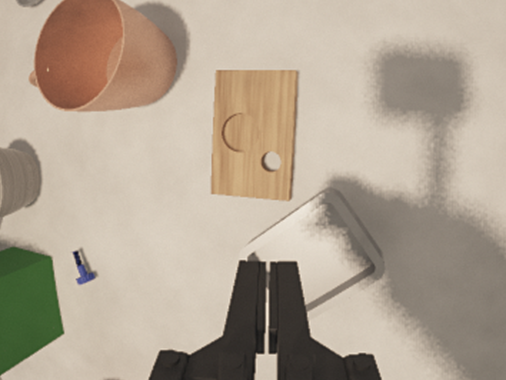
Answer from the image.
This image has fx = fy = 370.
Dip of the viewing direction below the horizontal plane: 72 deg
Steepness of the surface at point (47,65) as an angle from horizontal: 88 deg
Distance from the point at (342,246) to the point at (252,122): 0.111 m
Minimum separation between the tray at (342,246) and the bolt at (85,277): 0.159 m
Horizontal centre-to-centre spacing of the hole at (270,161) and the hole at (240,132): 0.031 m
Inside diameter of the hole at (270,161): 0.015 m
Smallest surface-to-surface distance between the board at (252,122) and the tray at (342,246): 0.008 m
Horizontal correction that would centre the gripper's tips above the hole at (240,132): 0.073 m
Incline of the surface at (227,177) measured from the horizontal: 0 deg
